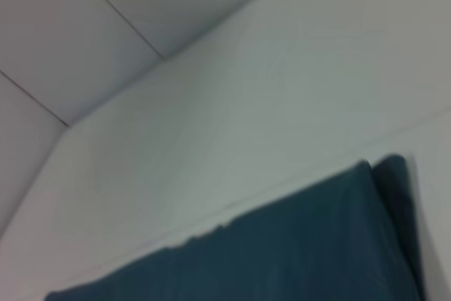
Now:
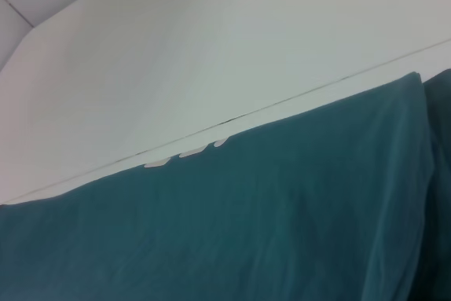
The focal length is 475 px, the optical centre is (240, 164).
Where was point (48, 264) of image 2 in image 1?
out of view
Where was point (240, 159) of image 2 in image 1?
[242, 237]
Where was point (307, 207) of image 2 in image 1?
[292, 274]
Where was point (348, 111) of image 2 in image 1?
[320, 191]
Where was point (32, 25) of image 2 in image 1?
[68, 125]
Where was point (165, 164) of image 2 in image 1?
[184, 246]
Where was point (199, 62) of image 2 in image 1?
[207, 154]
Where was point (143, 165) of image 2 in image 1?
[166, 247]
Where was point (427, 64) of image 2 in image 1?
[377, 149]
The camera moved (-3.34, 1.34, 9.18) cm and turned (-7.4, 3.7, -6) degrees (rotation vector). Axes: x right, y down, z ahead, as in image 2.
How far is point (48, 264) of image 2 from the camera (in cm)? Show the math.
Match in image 1: out of view, so can't triangulate
Estimated depth ≈ 45.8 cm
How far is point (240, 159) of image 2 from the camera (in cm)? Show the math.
Match in image 1: (242, 237)
Lens distortion: small
Corrected for the turn = (242, 237) rotated by (7.4, -3.7, 6) degrees = (207, 173)
Disparity in x = 207 - 240 = -33 px
Pixels from centre = 207 - 240 = -33 px
Depth = (focal length × move right - pixels from centre × move ahead) / disparity = (475 × (-3.34) - (-33) × 9.18) / (-33) = (-1586.5 - (-302.94)) / (-33) = -1283.56 / (-33) = 38.9 cm
